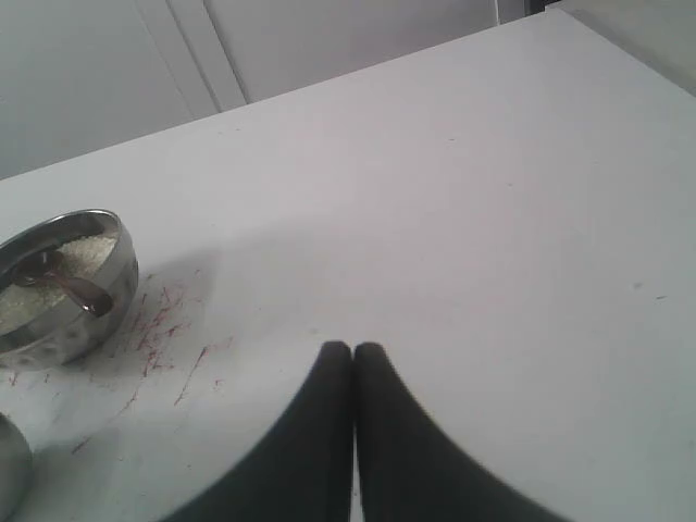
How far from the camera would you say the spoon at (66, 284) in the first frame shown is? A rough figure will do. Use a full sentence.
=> The distance from the camera to the spoon at (66, 284) in the first frame shown is 361 millimeters.
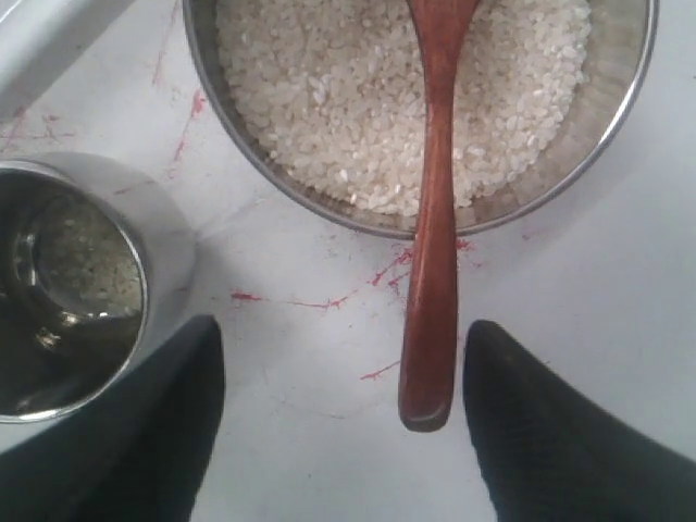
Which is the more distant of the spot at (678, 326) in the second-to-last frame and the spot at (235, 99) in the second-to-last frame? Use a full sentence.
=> Between the spot at (235, 99) in the second-to-last frame and the spot at (678, 326) in the second-to-last frame, the one that lies farther from the camera is the spot at (235, 99) in the second-to-last frame.
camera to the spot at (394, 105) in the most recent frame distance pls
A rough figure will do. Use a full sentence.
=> Along the camera's viewing axis, the spot at (394, 105) in the most recent frame is 177 millimeters out.
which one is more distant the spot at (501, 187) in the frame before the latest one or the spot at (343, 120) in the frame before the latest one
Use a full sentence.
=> Of the spot at (501, 187) in the frame before the latest one and the spot at (343, 120) in the frame before the latest one, the one with the larger depth is the spot at (343, 120) in the frame before the latest one.
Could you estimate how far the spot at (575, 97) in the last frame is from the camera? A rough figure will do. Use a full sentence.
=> The range from the camera to the spot at (575, 97) in the last frame is 172 millimeters.
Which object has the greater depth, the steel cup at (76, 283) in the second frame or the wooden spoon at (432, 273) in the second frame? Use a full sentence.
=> Comparing how far the steel cup at (76, 283) in the second frame and the wooden spoon at (432, 273) in the second frame are from the camera, the farther is the steel cup.
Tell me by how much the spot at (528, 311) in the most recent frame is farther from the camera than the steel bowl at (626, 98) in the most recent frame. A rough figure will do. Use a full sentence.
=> Along the depth axis, the spot at (528, 311) in the most recent frame lies beyond the steel bowl at (626, 98) in the most recent frame by 77 millimeters.
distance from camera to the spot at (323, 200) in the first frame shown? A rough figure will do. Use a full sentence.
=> As far as I can tell, the spot at (323, 200) in the first frame shown is 480 millimeters from the camera.
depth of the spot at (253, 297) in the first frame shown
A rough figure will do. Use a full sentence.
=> From the lens, the spot at (253, 297) in the first frame shown is about 399 millimeters away.
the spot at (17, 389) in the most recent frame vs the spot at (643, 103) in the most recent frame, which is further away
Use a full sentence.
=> In terms of distance to the camera, between the spot at (17, 389) in the most recent frame and the spot at (643, 103) in the most recent frame the larger belongs to the spot at (643, 103) in the most recent frame.
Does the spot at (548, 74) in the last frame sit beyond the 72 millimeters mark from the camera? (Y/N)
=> Y.
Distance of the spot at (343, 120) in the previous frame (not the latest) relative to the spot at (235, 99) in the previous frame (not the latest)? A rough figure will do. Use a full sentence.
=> The spot at (343, 120) in the previous frame (not the latest) lies at a distance from the spot at (235, 99) in the previous frame (not the latest) of about 444 millimeters.
